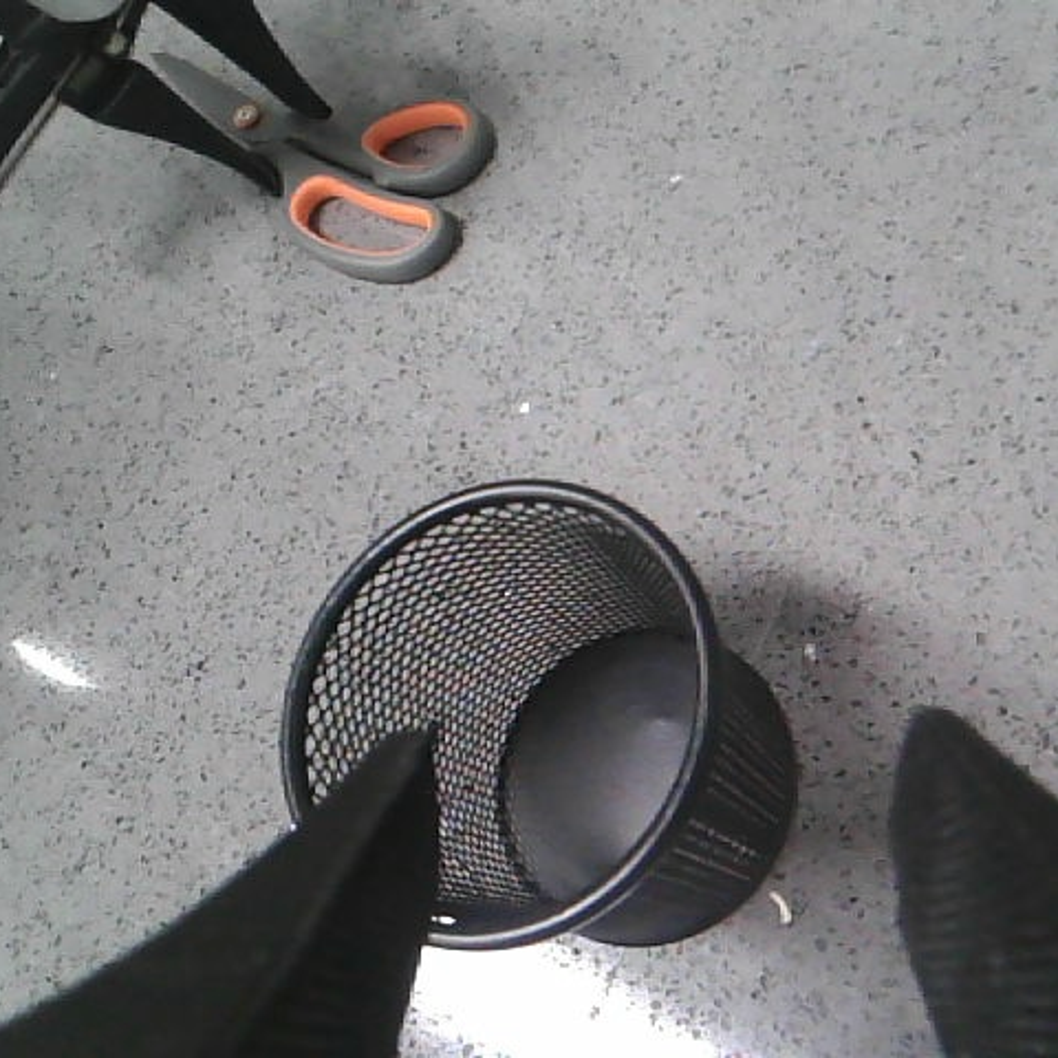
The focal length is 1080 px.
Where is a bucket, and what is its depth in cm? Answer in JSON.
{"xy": [739, 816], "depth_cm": 23.1}
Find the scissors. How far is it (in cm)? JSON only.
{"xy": [364, 188], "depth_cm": 39.4}
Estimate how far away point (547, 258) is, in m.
0.37
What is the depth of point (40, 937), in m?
0.32
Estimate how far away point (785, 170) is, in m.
0.36
